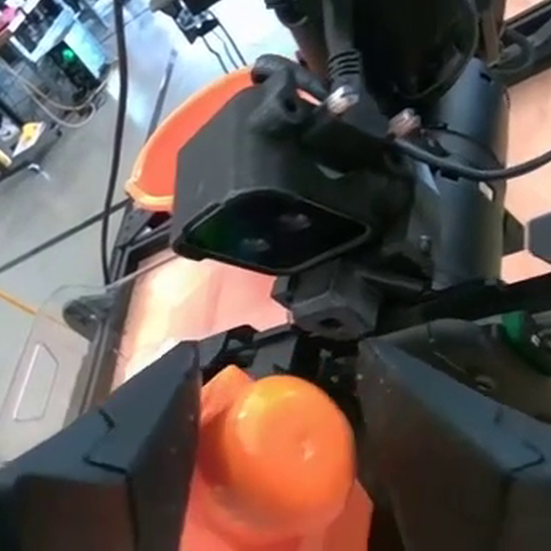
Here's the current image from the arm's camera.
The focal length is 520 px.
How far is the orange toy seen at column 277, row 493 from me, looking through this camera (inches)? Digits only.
3.6
